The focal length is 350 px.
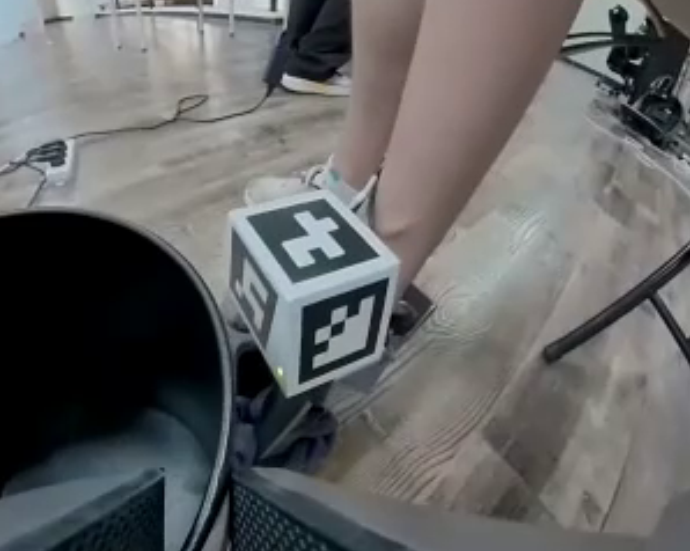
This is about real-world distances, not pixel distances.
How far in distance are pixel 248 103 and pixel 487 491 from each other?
113.0cm

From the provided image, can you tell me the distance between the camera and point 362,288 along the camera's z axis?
0.173 metres

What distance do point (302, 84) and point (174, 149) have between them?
67.5 cm

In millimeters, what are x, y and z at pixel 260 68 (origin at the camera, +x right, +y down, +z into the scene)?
(-302, -904, 1392)

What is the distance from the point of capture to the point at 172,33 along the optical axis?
209.0 cm

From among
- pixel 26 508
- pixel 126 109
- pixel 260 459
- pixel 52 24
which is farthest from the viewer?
pixel 52 24

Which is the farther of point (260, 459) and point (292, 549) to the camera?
point (260, 459)

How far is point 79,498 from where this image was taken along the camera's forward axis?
60 millimetres

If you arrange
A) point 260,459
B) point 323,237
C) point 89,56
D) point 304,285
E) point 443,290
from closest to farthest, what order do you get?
point 304,285, point 323,237, point 260,459, point 443,290, point 89,56

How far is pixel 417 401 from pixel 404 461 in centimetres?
7.5

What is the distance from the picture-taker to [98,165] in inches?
25.56

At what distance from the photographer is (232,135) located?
2.770ft

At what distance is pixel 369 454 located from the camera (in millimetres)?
346

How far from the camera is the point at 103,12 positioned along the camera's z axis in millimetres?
3311

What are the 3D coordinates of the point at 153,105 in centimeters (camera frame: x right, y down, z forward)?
(-57.6, -58.1, 96.8)

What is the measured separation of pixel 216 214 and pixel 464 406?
0.480m

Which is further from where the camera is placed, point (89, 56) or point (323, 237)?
point (89, 56)

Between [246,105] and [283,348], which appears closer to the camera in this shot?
[283,348]

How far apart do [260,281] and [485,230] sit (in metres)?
0.635

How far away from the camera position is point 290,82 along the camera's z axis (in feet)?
4.022

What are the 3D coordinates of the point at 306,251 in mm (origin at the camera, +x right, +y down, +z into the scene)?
(-18, -12, 171)

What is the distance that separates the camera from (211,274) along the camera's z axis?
1.581ft

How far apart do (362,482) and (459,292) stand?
330 millimetres
